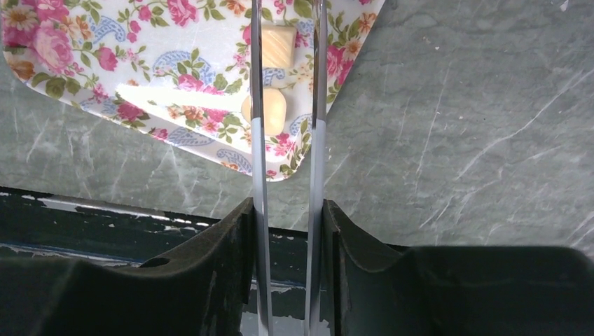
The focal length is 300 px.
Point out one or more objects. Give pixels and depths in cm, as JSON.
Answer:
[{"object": "floral tray", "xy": [106, 63], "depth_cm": 21.4}]

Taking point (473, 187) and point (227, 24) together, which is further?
point (473, 187)

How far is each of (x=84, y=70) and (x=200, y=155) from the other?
0.333 ft

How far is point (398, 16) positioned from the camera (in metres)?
0.198

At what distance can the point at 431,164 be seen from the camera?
0.248 metres

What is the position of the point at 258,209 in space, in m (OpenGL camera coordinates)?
(-0.019, -0.019, -0.133)

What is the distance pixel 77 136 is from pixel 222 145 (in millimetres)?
121

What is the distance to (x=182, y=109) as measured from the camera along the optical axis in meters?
0.228

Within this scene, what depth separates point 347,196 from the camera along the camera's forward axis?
0.265 m

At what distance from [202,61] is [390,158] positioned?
0.160 m

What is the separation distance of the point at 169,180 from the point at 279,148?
0.338ft

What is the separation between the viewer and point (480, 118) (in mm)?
228

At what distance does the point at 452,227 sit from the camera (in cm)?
27.7

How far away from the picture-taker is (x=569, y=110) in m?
0.224

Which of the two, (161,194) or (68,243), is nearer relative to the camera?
(161,194)

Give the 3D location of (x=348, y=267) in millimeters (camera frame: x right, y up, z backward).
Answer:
(10, -23, -69)

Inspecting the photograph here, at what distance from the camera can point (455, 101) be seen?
0.223 metres

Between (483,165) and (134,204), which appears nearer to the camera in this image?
(483,165)
